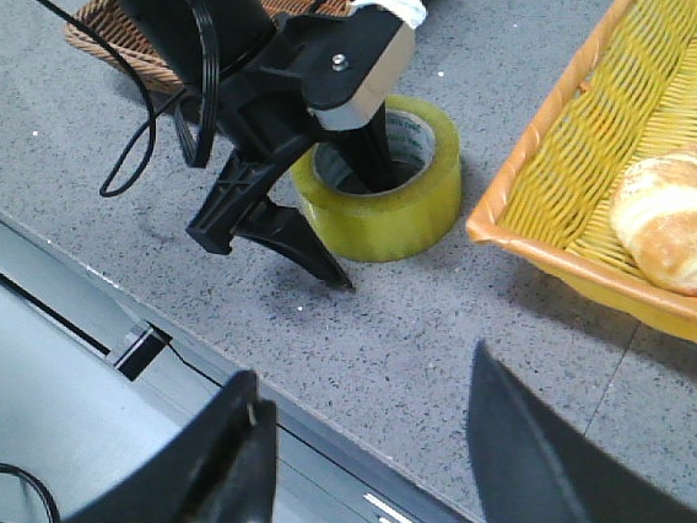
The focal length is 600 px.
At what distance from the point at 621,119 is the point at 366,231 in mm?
183

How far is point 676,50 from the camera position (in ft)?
1.420

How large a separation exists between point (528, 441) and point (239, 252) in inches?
13.96

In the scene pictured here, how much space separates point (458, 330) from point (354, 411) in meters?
0.076

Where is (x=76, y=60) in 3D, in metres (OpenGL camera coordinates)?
(-0.278, 0.205, -0.621)

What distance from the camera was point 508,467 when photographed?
0.086 m

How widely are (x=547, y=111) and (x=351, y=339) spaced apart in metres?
0.177

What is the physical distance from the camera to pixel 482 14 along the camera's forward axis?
535mm

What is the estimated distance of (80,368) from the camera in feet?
4.844

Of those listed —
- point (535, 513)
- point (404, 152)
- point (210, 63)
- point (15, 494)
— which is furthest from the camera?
point (15, 494)

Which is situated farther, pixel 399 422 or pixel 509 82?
pixel 509 82

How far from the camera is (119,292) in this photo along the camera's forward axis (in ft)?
1.410

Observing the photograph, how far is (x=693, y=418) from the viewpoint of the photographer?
300 millimetres

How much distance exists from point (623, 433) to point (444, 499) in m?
0.094

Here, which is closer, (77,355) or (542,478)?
(542,478)

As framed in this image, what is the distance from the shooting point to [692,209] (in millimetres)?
301

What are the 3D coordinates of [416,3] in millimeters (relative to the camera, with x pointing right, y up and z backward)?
(31, 119, -276)

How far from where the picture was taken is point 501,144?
0.436m

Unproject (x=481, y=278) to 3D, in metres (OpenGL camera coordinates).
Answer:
(0.082, -0.010, -0.372)

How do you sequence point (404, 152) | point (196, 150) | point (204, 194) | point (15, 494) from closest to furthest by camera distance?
point (196, 150) → point (404, 152) → point (204, 194) → point (15, 494)

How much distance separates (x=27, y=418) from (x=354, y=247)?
1331 millimetres

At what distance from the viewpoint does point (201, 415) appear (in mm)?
94

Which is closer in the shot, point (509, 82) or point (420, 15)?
point (420, 15)
